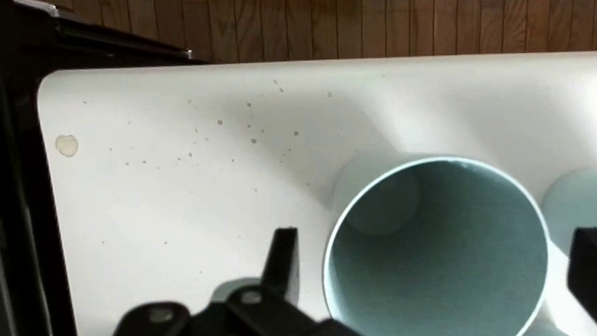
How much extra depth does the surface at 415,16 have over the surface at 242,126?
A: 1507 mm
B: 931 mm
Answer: B
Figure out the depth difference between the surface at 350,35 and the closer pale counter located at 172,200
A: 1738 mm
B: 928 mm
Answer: B
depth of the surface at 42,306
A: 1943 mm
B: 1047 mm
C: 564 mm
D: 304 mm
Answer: D
